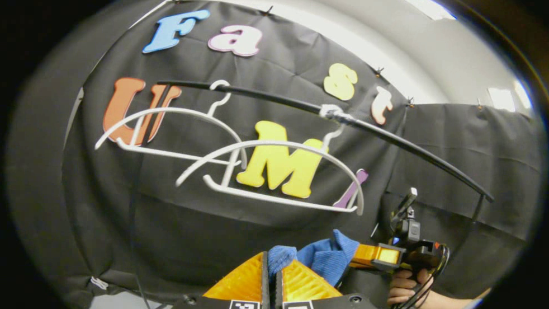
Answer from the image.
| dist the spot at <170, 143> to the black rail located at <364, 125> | 579 millimetres. |
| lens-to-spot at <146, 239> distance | 533 millimetres. |
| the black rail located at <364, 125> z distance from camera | 258 millimetres. |
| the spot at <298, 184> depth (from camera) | 729 millimetres. |
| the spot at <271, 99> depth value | 295 millimetres. |
